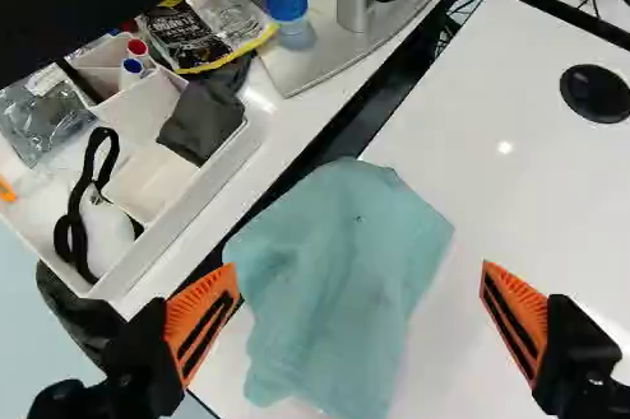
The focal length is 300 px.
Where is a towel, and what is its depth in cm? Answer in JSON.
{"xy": [341, 282], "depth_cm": 22.9}
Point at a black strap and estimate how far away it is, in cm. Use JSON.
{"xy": [69, 231], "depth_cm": 32.5}
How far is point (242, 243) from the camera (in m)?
0.239
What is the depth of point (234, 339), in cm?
25.3
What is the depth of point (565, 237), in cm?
28.7
